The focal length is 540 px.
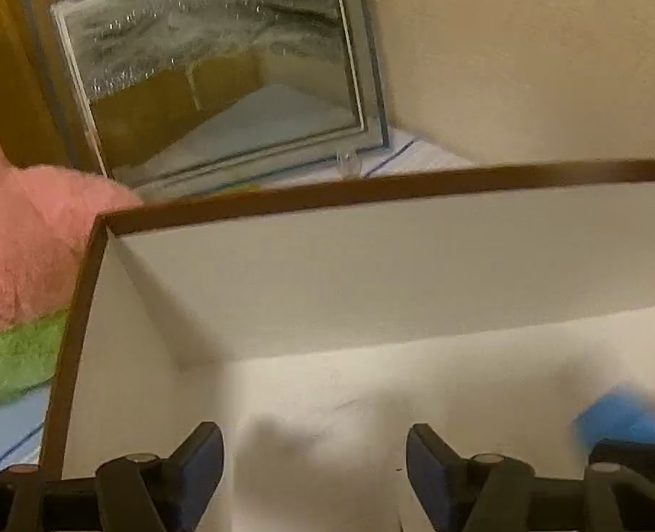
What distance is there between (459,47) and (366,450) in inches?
10.34

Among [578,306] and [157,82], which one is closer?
[578,306]

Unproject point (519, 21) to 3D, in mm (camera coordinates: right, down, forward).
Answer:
(118, -153, 294)

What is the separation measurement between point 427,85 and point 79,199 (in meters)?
0.253

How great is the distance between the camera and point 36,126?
1.034 feet

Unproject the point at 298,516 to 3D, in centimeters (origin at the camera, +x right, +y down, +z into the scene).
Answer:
(-1.3, 11.3, 22.6)

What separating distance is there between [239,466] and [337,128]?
232mm

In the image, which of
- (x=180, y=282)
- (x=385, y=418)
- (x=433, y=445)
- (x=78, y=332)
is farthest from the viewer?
(x=385, y=418)

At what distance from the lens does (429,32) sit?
1.130 feet

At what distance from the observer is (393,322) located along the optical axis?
0.267 metres

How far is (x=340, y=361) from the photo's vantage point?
27.8cm

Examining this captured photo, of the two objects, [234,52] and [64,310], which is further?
[234,52]

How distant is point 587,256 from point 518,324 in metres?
0.060

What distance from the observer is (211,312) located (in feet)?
0.808

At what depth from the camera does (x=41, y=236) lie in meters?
0.238

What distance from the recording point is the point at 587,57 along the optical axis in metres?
0.278

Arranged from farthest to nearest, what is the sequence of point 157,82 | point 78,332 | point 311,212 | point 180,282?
point 157,82
point 180,282
point 311,212
point 78,332

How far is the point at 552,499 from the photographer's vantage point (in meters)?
0.085

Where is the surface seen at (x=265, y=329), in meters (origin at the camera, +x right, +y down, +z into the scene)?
(-0.030, 0.031, 0.260)

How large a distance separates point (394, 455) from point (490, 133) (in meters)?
0.237

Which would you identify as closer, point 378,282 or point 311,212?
point 311,212

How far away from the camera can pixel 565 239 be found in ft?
0.749

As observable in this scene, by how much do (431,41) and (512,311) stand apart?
198 millimetres
